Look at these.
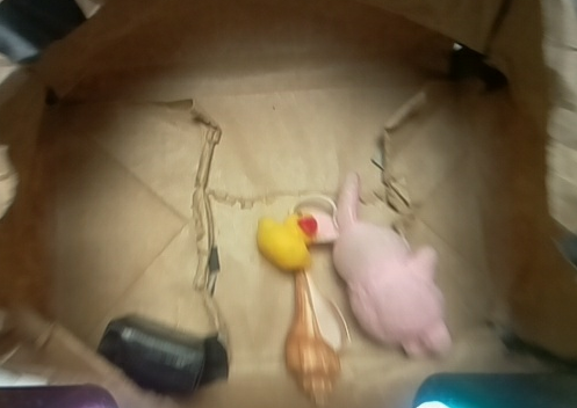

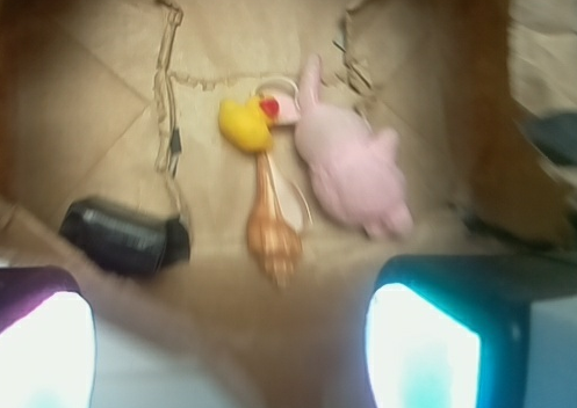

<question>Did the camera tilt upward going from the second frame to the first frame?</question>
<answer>yes</answer>
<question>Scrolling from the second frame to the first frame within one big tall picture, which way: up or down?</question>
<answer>up</answer>
